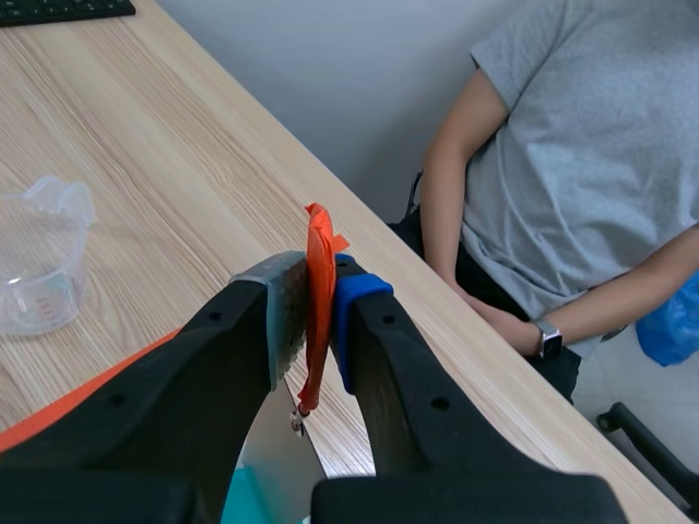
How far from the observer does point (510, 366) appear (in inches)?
18.93

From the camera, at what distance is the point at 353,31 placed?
801 mm

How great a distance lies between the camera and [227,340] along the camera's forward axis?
0.275 ft

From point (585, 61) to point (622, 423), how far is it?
3.744 feet

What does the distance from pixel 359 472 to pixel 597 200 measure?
545 mm

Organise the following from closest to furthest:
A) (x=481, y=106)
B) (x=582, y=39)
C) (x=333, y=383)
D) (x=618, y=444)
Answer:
(x=333, y=383) → (x=582, y=39) → (x=481, y=106) → (x=618, y=444)

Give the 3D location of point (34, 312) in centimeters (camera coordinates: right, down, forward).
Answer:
(-27.7, 4.6, 36.3)

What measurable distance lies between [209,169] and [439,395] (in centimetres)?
50.4

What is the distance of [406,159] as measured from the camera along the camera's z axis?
41.77 inches

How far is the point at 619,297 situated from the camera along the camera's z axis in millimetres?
697

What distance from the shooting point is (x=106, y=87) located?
21.37 inches

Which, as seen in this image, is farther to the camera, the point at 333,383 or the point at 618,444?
the point at 618,444

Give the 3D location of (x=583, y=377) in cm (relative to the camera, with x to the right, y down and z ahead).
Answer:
(78.5, 40.5, 146.2)

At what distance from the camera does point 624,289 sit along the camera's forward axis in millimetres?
701

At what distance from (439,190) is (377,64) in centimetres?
31.0

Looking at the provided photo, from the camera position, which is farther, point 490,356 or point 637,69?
point 637,69

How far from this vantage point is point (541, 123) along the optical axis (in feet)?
2.206
